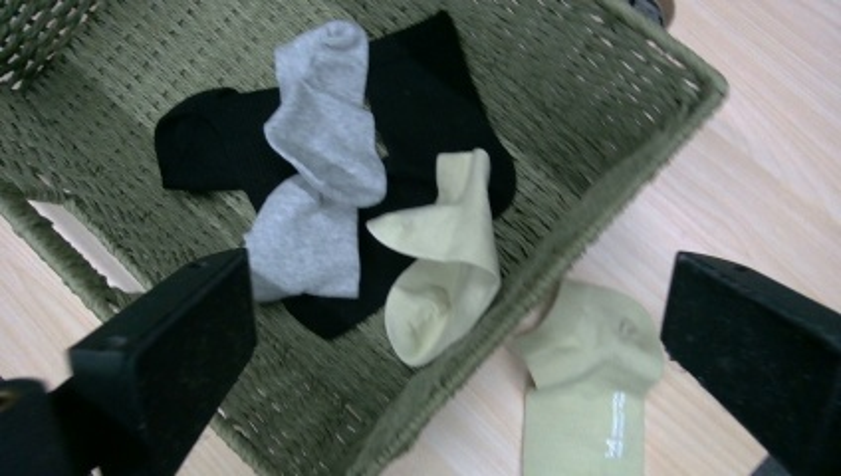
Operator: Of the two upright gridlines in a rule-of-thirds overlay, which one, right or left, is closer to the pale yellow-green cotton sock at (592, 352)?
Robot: right
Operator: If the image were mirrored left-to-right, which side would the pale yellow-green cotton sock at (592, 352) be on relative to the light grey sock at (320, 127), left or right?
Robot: left
